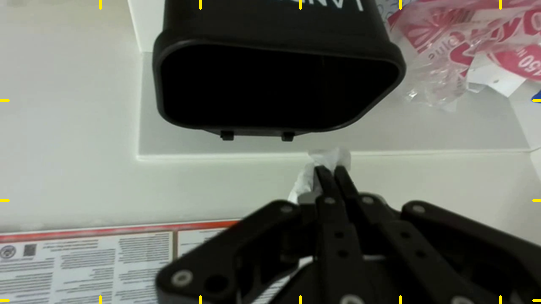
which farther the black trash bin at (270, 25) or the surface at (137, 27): The surface at (137, 27).
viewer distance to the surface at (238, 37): 19.0 centimetres.
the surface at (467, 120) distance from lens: 50.9 centimetres.
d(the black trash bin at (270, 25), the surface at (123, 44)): 27.5 centimetres.
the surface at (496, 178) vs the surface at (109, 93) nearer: The surface at (109, 93).
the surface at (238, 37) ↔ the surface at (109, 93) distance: 26.3 centimetres.
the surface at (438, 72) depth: 33.6 centimetres.
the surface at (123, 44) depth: 39.6 centimetres.
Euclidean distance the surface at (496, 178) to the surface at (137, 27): 56.3 centimetres.
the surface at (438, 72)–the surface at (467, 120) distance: 22.6 centimetres.
